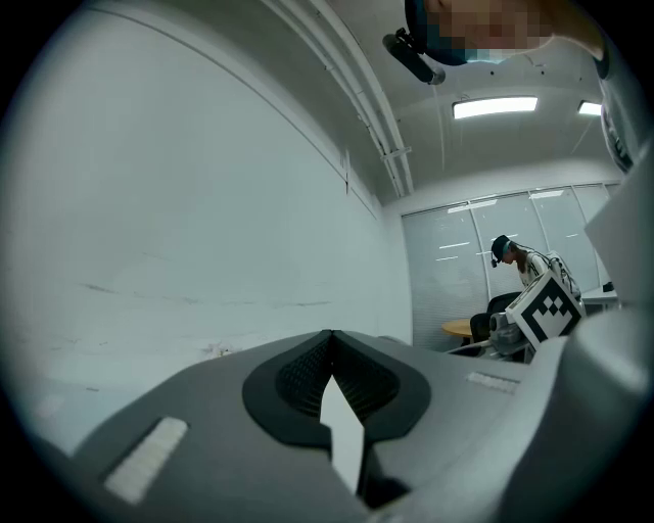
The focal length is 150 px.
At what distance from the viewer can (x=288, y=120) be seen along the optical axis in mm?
766

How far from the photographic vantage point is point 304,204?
0.822 metres

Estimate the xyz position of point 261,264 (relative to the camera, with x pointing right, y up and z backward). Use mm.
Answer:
(-260, -19, -566)

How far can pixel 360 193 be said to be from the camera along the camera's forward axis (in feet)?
5.302

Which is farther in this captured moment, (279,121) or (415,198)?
(415,198)

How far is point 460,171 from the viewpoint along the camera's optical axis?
1.808 metres

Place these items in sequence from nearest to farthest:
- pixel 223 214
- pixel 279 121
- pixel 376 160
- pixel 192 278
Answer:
1. pixel 192 278
2. pixel 223 214
3. pixel 279 121
4. pixel 376 160

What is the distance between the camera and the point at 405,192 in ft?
7.480

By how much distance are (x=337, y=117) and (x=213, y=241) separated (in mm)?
2112

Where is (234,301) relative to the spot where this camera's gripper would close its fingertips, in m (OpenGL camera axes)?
(-0.320, -0.089, -0.347)

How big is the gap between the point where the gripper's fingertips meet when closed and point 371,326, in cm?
144.8

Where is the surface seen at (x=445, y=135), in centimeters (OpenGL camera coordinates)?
(204.7, 218.5, -188.2)

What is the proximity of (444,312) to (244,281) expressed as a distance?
226.8 cm

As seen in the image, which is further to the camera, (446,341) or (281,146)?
(446,341)

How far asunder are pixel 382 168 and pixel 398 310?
2536 millimetres

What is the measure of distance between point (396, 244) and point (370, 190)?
900 millimetres

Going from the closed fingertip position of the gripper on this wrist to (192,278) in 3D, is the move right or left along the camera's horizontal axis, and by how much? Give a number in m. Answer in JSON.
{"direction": "left", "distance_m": 0.400}

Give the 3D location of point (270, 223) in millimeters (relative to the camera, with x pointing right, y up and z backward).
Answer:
(-247, 153, -622)

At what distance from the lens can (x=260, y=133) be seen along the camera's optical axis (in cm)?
59.5

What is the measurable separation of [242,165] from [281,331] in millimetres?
699

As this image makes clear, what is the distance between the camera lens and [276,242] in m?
0.638

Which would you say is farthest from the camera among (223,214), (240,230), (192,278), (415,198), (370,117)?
(415,198)

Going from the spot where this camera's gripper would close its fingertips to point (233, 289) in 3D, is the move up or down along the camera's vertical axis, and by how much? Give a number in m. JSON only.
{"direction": "down", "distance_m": 0.048}

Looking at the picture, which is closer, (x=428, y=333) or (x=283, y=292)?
(x=283, y=292)

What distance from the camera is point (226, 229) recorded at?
46.5 cm

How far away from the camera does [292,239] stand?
0.721 m

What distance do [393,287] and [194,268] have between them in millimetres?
2235
